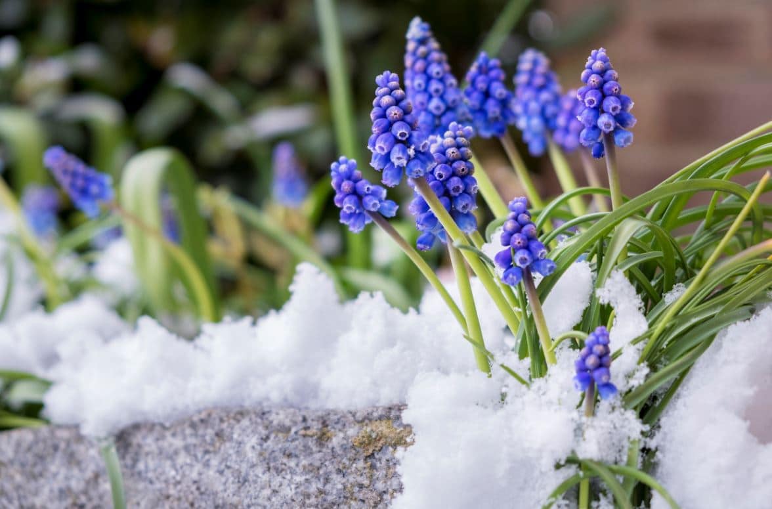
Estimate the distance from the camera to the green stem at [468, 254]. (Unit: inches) Approx. 13.5 inches
